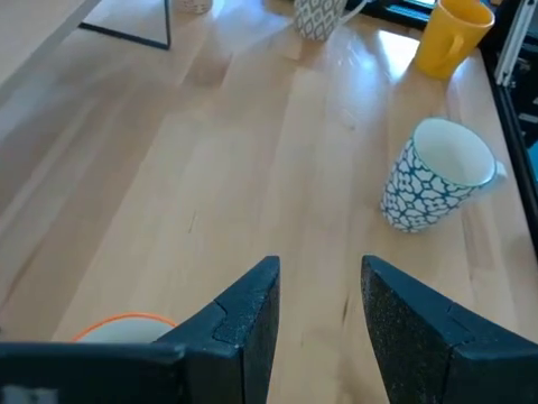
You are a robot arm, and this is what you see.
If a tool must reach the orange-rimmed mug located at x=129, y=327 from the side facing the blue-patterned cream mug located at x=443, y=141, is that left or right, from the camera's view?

Right

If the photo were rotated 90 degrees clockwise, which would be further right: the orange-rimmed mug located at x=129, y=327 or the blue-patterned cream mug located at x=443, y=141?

The blue-patterned cream mug

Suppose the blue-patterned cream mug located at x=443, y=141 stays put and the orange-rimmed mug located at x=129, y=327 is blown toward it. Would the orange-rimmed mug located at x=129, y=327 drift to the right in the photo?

Yes

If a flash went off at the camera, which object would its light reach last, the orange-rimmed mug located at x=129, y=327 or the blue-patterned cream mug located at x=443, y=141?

The blue-patterned cream mug

